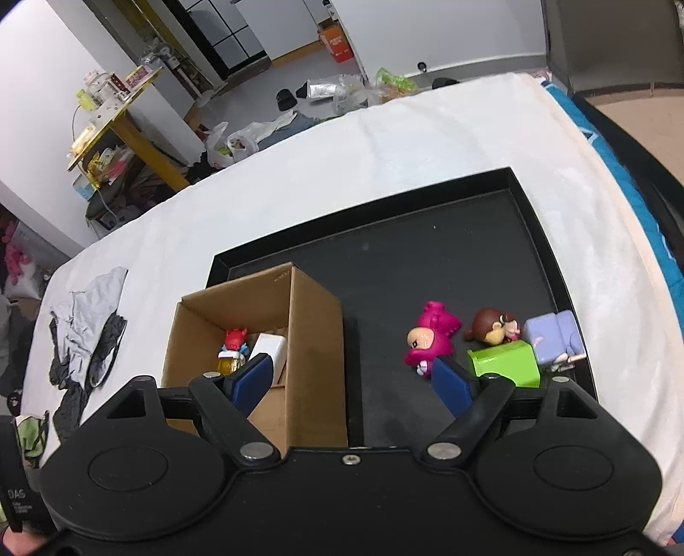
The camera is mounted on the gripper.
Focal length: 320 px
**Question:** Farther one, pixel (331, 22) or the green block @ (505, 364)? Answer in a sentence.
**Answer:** Pixel (331, 22) is more distant.

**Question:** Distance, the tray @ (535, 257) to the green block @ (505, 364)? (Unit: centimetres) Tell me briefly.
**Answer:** Just about 13.6 centimetres.

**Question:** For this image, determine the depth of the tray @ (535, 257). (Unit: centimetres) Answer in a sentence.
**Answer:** That's 28.8 centimetres.

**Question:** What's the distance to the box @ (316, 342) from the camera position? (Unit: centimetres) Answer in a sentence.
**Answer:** The box @ (316, 342) sits about 25.5 centimetres away.

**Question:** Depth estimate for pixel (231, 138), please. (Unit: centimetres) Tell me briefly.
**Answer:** About 131.9 centimetres.

